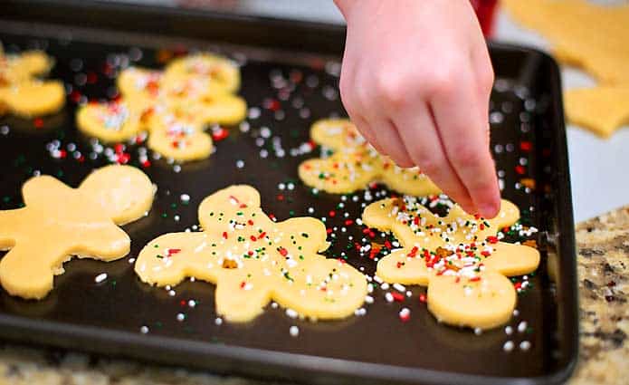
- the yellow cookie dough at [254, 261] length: 3.5 in
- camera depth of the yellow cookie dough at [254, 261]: 19.5 in
